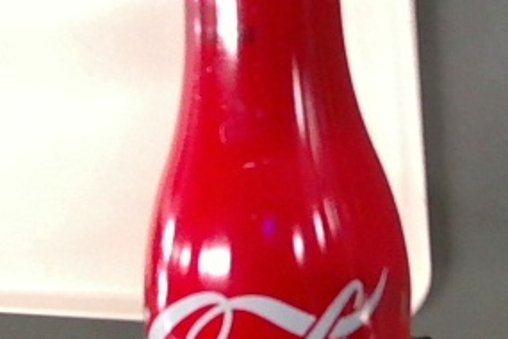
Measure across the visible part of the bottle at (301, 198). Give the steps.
Actual span ≈ 4.1 cm
Opposite edges: (157, 198), (393, 198)
Apparent span = 393 − 157 = 236 px
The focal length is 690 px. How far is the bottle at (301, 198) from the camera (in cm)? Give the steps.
Depth = focal length × actual span / apparent span = 690 × 4.1 / 236 = 12.0 cm
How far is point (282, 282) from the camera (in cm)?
10.9
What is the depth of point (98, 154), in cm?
31.8
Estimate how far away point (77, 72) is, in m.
0.306
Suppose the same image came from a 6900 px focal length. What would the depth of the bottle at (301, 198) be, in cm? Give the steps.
Depth = focal length × actual span / apparent span = 6900 × 4.1 / 236 = 119.9 cm
